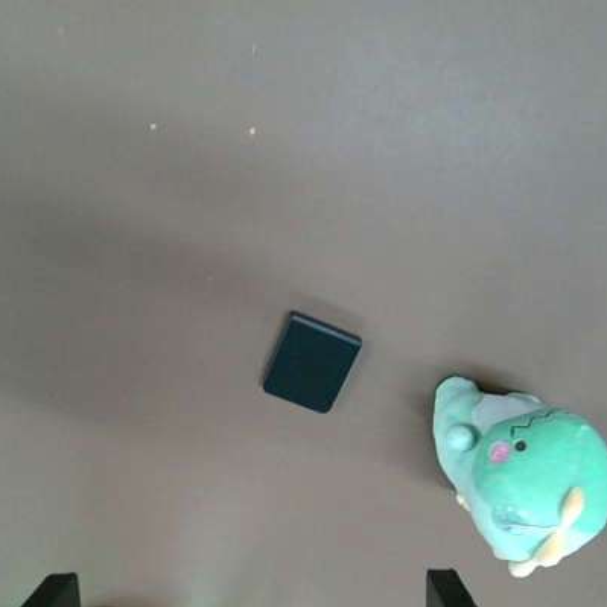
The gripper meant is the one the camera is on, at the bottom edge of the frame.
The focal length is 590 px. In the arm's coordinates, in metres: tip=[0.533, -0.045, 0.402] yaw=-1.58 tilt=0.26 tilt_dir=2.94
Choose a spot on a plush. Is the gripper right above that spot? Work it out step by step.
Plush: pixel (527, 464)
Going straight down, the gripper lands at: (298, 271)
Gap right in the picture ~ 0.170 m
Gap up in the picture ~ -0.106 m
Picture right, in the arm's axes = (cos(yaw), sin(yaw)) = (cos(-1.58), sin(-1.58)) = (-0.009, -1.000)
Picture up, in the arm's axes = (-sin(yaw), cos(yaw)) = (1.000, -0.009)
Move = gap right * picture right + gap up * picture up = 0.170 * (-0.009, -1.000) + (-0.106) * (1.000, -0.009) = (-0.108, -0.169) m
Target = tip + move = (0.533, -0.045) + (-0.108, -0.169) = (0.425, -0.214) m
Distance to move = sqrt((-0.108)**2 + (-0.169)**2) = 0.201 m
Lined up (within 0.02 m)? 0.201 >= 0.02, so no
